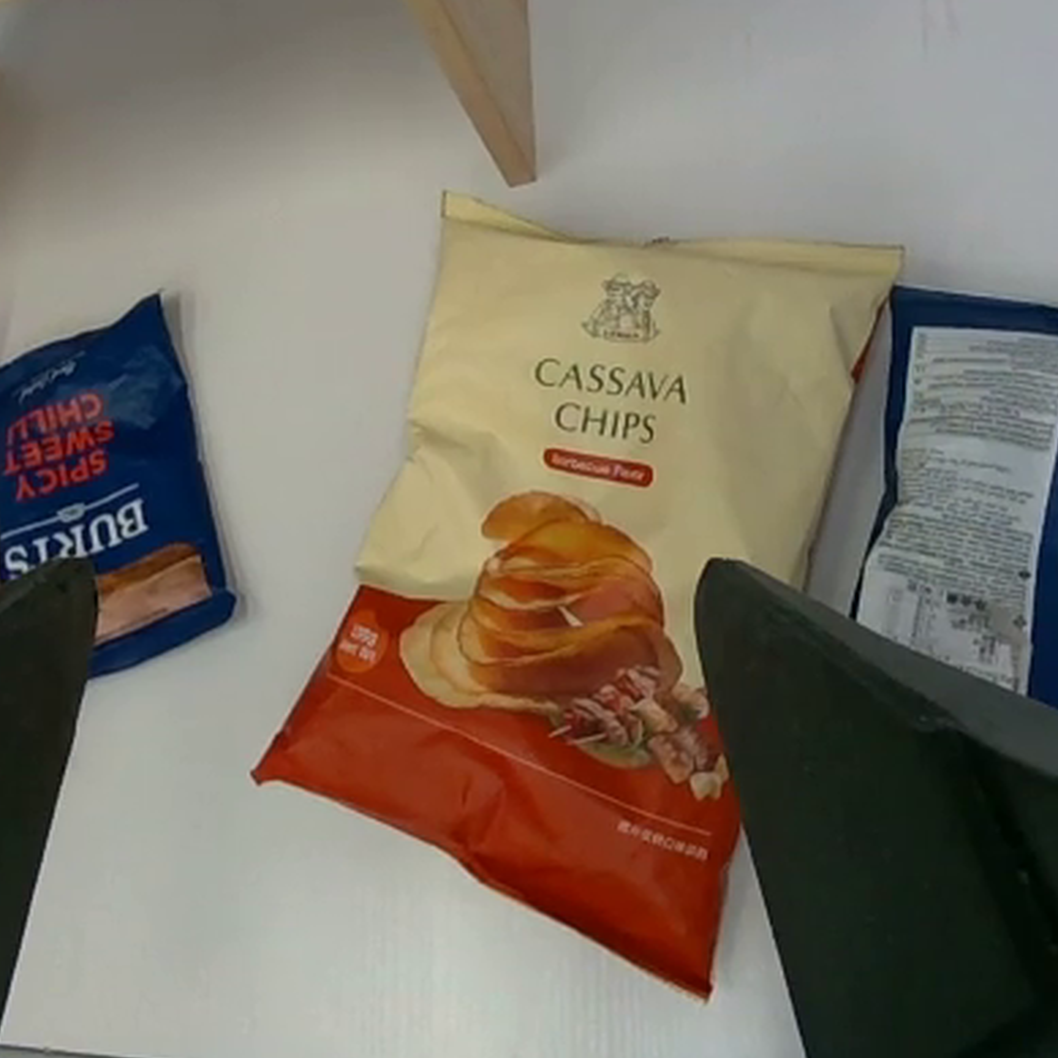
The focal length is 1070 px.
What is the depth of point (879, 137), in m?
0.471
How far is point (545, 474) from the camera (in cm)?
44.0
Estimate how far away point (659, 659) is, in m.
0.394
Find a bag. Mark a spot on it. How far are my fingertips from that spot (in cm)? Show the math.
Where the fingertips would meet: at (389, 577), depth ≈ 14.9 cm
Bag: at (629, 406), depth ≈ 42.2 cm
Forward = object depth − fingertip depth = 42.2 − 14.9 = 27.3 cm
Right of the fingertips ≈ 9.2 cm
Down from the fingertips ≈ -3.2 cm
Straight-line distance = √(forward² + right² + down²) = √(27.3² + 9.2² + (-3.2)²) = 29.0 cm
